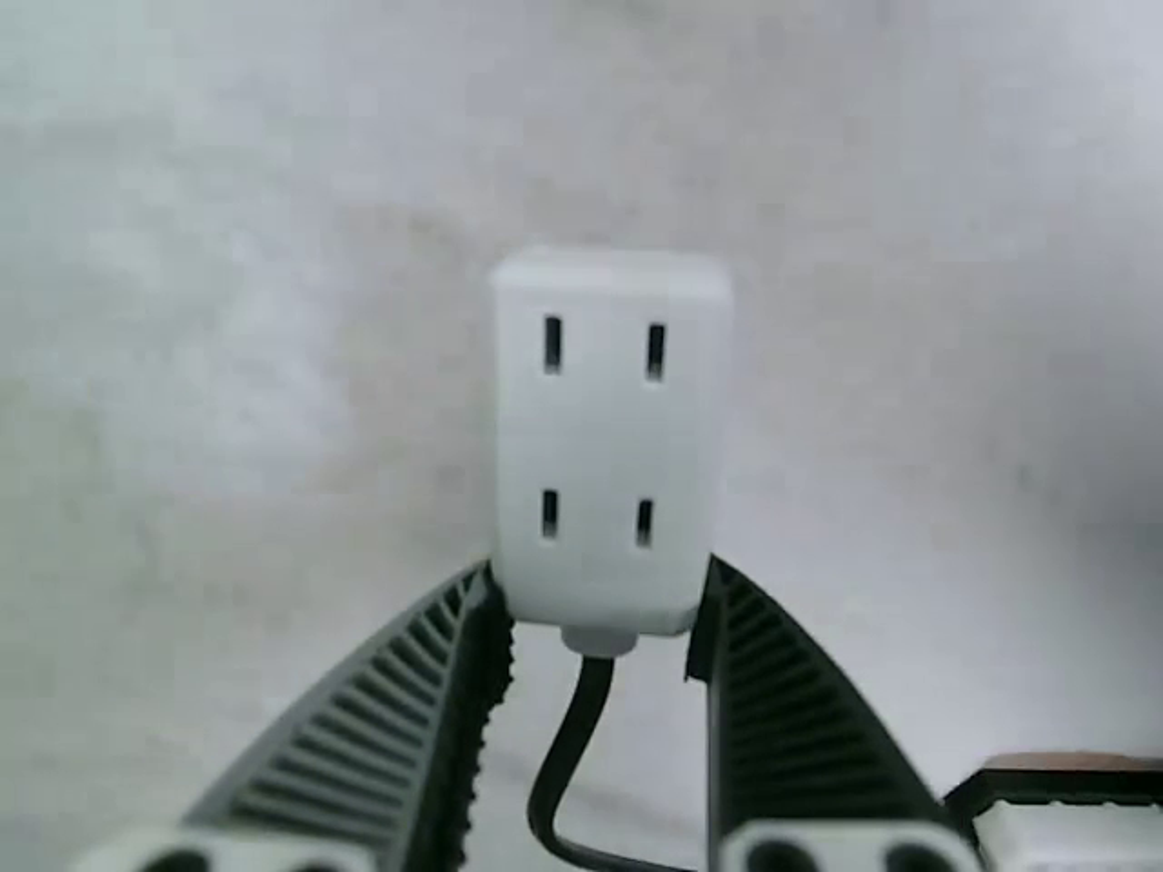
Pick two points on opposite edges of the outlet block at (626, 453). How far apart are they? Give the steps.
True size: about 2.7 cm
Endpoints: (495, 449), (718, 457)
Size in pixels = sqrt((718 - 495)^2 + (457 - 449)^2) = 223 px
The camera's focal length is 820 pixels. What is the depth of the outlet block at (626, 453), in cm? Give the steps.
Distance = focal length * true size / size in pixels = 820 * 2.7 / 223 = 9.9 cm
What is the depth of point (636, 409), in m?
0.098
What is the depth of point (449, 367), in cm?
13.0
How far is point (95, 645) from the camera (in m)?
0.162
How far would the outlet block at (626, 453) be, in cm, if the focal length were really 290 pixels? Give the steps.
Distance = focal length * true size / size in pixels = 290 * 2.7 / 223 = 3.5 cm
